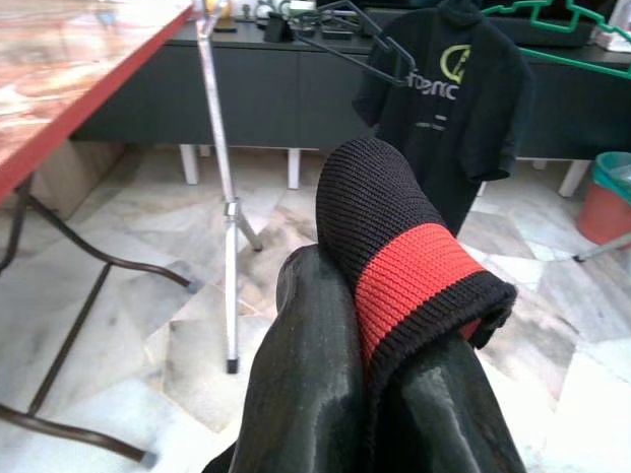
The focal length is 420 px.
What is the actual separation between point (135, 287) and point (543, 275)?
123.3 centimetres

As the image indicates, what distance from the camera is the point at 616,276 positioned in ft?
4.272

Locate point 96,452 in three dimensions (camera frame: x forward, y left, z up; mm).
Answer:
(819, 431, -425)

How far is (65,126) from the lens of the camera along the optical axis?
13.67 inches

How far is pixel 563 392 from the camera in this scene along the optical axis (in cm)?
96.1

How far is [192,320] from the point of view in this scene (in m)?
1.094

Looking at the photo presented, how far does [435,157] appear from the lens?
0.840 metres

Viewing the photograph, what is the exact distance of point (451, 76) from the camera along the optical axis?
0.762 m

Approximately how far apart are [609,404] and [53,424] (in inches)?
45.70

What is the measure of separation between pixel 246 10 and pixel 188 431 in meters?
1.377

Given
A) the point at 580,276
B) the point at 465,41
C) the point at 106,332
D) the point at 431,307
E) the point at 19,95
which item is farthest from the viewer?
the point at 580,276

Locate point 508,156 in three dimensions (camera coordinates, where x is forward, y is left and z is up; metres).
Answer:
(0.723, -0.340, 0.140)

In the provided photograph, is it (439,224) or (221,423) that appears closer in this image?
(439,224)

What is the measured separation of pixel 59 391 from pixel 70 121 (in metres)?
0.798

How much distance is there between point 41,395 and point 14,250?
14.50 inches

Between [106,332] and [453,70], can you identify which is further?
[106,332]

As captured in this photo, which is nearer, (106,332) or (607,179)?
(106,332)

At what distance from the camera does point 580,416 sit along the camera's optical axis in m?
0.916

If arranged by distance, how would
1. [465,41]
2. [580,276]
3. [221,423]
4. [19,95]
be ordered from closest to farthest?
[19,95], [465,41], [221,423], [580,276]

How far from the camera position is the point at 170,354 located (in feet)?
3.294

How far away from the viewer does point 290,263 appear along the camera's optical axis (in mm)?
92

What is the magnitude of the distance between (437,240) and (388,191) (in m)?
0.015

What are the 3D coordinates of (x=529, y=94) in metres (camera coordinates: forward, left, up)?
(0.681, -0.356, 0.236)
